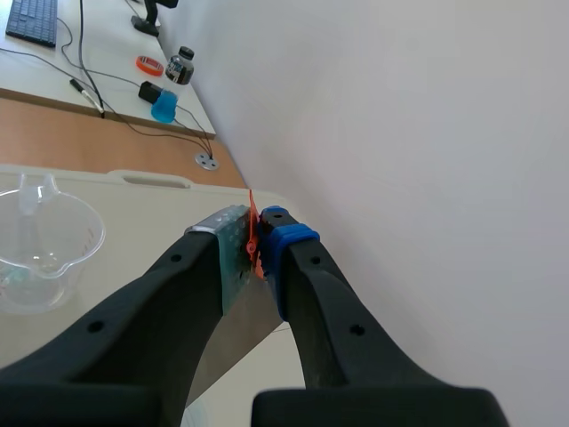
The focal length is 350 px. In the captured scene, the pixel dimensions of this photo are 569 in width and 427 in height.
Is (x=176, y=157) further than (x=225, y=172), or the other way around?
(x=225, y=172)

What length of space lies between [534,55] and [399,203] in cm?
31.1

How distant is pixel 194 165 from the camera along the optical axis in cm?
97.1

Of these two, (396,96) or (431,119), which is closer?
(431,119)

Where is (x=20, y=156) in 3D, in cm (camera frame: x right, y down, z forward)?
(-54.3, -11.1, 69.0)

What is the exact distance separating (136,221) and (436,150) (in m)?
0.507

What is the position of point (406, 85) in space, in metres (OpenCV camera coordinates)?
(0.224, -0.241, 0.665)

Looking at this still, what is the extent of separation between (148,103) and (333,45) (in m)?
0.588

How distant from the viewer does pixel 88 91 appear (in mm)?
933

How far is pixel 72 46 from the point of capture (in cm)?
104.7

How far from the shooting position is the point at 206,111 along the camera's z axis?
123.7cm

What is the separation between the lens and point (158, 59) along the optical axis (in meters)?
1.295

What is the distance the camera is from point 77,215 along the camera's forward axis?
0.328 meters

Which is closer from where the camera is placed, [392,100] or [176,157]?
[392,100]

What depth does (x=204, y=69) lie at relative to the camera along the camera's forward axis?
1.253 metres

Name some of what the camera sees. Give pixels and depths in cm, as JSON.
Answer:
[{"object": "orange handle", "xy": [251, 234], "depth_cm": 12.8}]

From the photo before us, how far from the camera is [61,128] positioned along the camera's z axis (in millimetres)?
802

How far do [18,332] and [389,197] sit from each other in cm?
59.9
